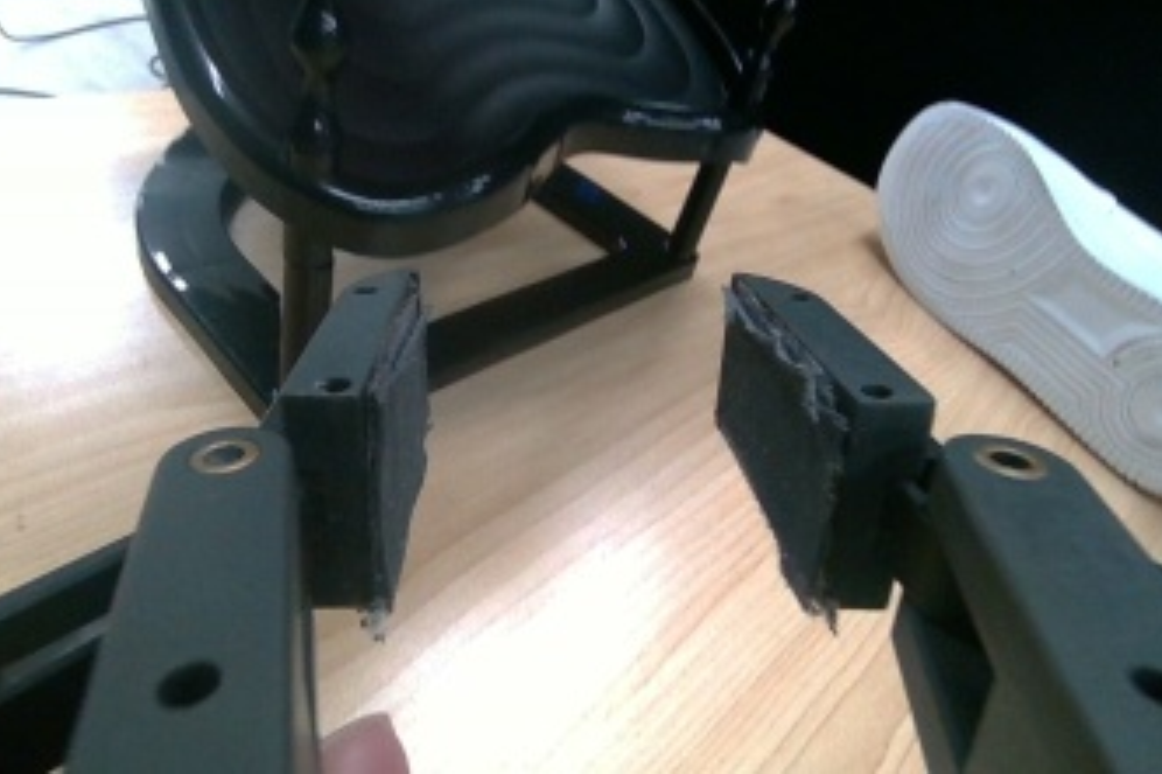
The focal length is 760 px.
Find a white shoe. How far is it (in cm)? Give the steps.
Location: (1125, 327)
Edges: (1030, 388), (1145, 224)
Apparent span = √((1145 - 1030)² + (388 - 224)²) = 200 px
Physical span ≈ 10.3 cm
Distance from the camera = focal length · physical span / apparent span = 760 · 10.3 / 200 = 39.1 cm
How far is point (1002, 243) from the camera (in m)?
0.437
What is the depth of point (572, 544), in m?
0.277
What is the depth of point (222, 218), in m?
0.360
